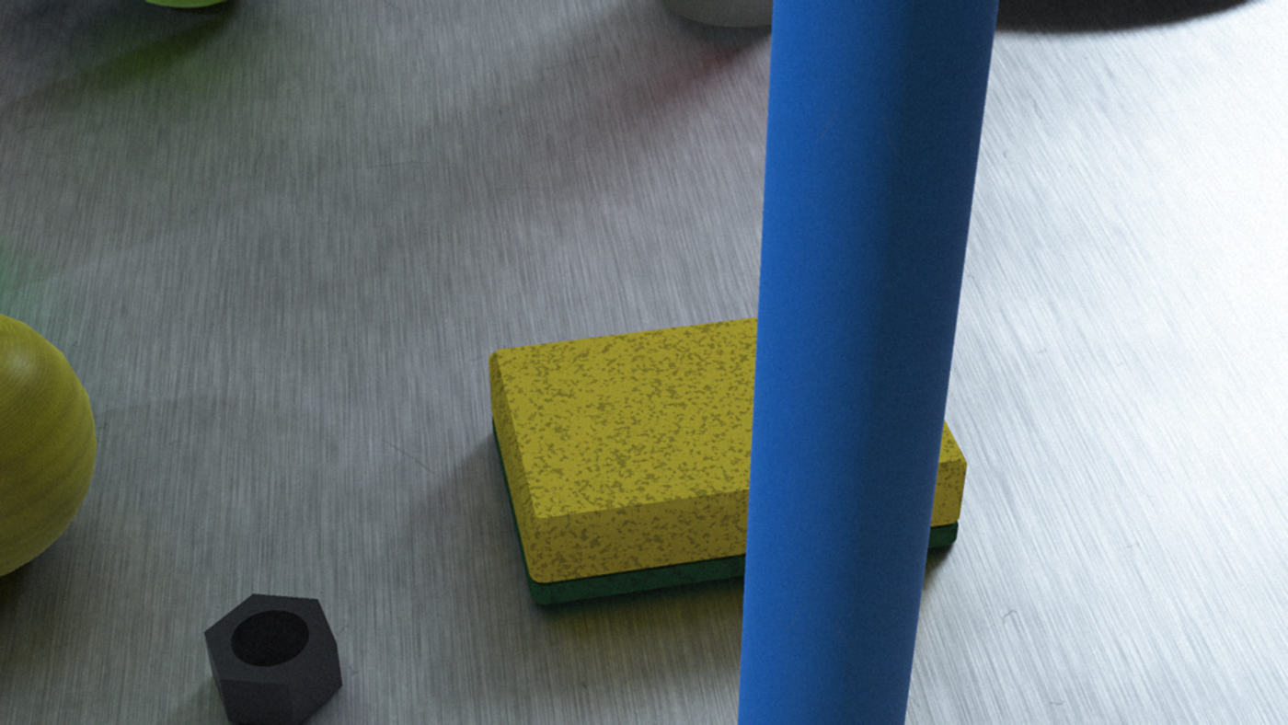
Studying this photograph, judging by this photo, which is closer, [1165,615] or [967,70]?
[967,70]

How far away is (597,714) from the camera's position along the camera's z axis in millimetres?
412

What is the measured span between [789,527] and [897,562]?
1.5cm

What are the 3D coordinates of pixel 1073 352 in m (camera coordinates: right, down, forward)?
(0.117, -0.003, 0.514)

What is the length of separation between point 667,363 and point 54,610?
0.511ft

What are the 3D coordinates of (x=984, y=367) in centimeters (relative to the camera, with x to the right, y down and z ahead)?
(9.2, 0.1, 50.9)

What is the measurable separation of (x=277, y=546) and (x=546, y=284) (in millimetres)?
123

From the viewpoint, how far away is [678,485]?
1.416 ft

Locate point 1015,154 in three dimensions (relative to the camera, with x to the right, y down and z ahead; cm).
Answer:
(11.7, -6.6, 59.5)

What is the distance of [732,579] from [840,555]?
206mm

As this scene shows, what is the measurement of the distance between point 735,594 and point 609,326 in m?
0.109

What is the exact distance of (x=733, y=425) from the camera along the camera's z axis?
17.65 inches

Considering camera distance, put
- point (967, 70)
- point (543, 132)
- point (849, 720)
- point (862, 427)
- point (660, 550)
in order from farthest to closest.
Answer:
point (543, 132)
point (660, 550)
point (849, 720)
point (862, 427)
point (967, 70)

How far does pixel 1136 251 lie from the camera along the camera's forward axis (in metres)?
0.552

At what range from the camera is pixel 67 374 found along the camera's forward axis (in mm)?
433

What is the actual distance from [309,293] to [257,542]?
0.334 ft

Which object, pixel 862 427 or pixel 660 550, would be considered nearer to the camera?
pixel 862 427

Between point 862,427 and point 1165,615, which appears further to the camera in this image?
point 1165,615

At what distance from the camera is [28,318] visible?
20.67 inches

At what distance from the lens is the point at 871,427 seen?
0.746ft

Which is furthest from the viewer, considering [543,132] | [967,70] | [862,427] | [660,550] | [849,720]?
[543,132]

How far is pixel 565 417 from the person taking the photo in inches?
17.74

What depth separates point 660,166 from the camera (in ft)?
1.932
